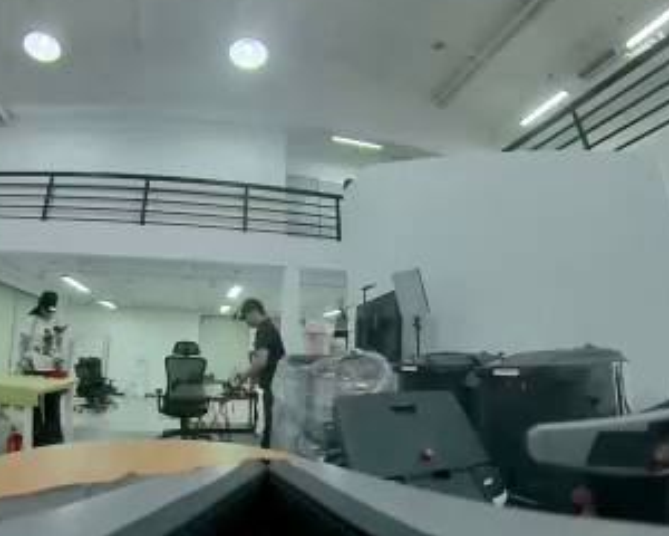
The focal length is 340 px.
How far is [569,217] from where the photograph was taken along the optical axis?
2.106 metres

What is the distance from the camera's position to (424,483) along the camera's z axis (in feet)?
2.886

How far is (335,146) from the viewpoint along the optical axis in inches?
264.32

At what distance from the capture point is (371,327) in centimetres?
343.6

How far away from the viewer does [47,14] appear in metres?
3.092

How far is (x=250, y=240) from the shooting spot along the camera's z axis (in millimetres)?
4718

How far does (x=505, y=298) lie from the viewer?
251.7cm

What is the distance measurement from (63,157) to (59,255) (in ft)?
5.390

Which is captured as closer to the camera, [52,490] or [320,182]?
[52,490]

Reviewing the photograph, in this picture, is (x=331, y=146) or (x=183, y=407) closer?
(x=183, y=407)

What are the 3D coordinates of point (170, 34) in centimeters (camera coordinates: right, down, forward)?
(-230.9, -364.1, 421.1)

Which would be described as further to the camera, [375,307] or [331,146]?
[331,146]

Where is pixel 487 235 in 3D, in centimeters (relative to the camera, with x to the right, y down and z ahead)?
(124.1, -26.7, 273.0)

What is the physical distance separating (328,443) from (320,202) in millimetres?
4505

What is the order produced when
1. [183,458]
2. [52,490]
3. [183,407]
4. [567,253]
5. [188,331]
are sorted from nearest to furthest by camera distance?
[52,490] → [183,458] → [567,253] → [183,407] → [188,331]

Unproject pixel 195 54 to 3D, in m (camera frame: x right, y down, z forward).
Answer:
(-2.086, -3.507, 4.670)

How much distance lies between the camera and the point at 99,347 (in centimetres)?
666.7

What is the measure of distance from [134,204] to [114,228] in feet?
1.658

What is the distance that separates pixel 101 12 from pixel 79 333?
6.855 m

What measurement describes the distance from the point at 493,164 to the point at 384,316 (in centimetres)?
165.0

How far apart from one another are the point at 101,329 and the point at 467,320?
7860mm

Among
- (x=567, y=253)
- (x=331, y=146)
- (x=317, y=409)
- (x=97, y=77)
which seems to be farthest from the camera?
(x=331, y=146)

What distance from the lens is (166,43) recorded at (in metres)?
4.339
